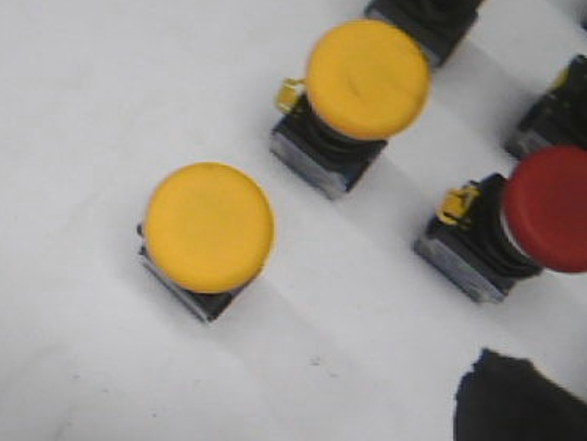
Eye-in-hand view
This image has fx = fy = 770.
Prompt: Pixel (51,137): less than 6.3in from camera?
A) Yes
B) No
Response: B) No

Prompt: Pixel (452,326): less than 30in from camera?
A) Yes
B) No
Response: A) Yes

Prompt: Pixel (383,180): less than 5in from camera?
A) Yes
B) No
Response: B) No

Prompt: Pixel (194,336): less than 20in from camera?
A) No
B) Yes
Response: B) Yes

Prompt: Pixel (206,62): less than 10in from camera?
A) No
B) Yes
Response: A) No

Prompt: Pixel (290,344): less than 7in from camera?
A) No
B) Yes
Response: A) No

